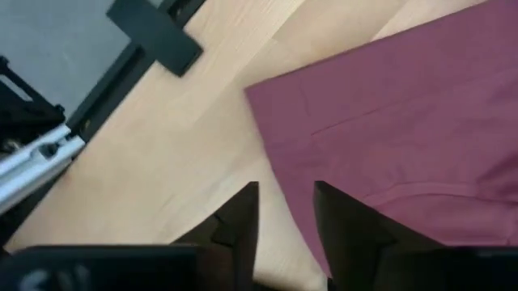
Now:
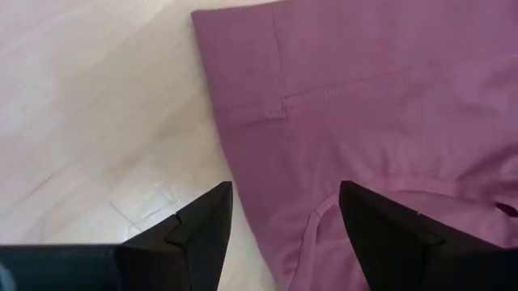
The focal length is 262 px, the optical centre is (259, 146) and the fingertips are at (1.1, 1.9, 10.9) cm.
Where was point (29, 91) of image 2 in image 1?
[153, 146]
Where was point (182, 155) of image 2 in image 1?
[248, 178]
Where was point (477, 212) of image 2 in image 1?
[498, 209]
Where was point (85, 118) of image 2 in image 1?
[186, 159]
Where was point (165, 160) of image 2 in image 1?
[238, 182]
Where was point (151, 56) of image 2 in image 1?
[222, 118]
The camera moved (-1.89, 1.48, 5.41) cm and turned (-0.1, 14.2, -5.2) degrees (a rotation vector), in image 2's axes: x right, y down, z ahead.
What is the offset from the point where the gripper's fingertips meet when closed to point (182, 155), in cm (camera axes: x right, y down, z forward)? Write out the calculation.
Same point in image 1: (248, 178)
Lens distortion: small
Without the rotation = (248, 178) rotated by (0.1, -14.2, 5.2) degrees = (178, 175)
Shift in y = 175 - 155 = 20 px
Pixels from centre = 175 - 146 = 29 px
Depth = (focal length · move down - pixels from centre · move ahead) / shift = (262 · 1.48 - 29 · 5.41) / 20 = (387.76 - 156.89) / 20 = 230.87 / 20 = 11.5 cm
Right of the camera = (x - centre x) · depth / focal length = (182 - 259) · 11.5 / 262 = -3.4 cm
Down from the camera = (y - centre y) · depth / focal length = (155 - 146) · 11.5 / 262 = 0.4 cm
Offset = (right, down, depth) - fingertips = (-3.4, 0.4, 11.5) - (1.1, 1.9, 10.9) = (-4.5, -1.5, 0.6) cm
Between the fingers? maybe
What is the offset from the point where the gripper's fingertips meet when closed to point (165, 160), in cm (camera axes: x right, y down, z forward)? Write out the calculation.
Same point in image 1: (238, 182)
Lens distortion: small
Without the rotation = (238, 182) rotated by (0.1, -14.2, 5.2) degrees = (167, 178)
Shift in y = 178 - 160 = 18 px
Pixels from centre = 178 - 146 = 32 px
Depth = (focal length · move down - pixels from centre · move ahead) / shift = (262 · 1.48 - 32 · 5.41) / 18 = (387.76 - 173.12) / 18 = 214.64 / 18 = 11.9 cm
Right of the camera = (x - centre x) · depth / focal length = (165 - 259) · 11.9 / 262 = -4.3 cm
Down from the camera = (y - centre y) · depth / focal length = (160 - 146) · 11.9 / 262 = 0.6 cm
Offset = (right, down, depth) - fingertips = (-4.3, 0.6, 11.9) - (1.1, 1.9, 10.9) = (-5.4, -1.3, 1.0) cm
Between the fingers? no
